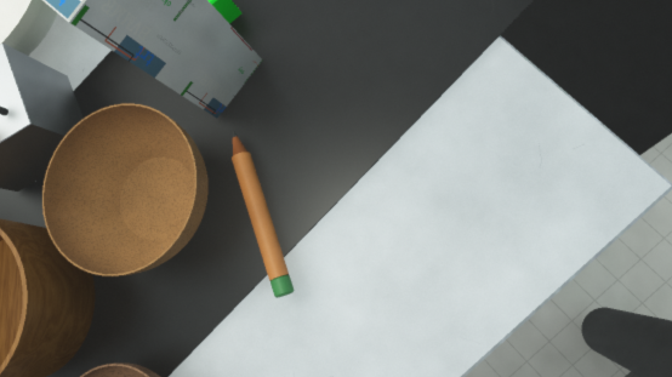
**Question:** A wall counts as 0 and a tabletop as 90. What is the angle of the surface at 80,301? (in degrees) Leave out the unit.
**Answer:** 4

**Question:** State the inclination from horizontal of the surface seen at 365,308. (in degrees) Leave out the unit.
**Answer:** 0

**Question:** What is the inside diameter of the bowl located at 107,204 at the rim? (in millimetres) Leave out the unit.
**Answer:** 105

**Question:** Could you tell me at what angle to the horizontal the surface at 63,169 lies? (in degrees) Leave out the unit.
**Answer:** 81

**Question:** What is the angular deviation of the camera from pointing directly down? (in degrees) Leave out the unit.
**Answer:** 17

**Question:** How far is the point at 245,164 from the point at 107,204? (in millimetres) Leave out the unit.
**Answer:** 105

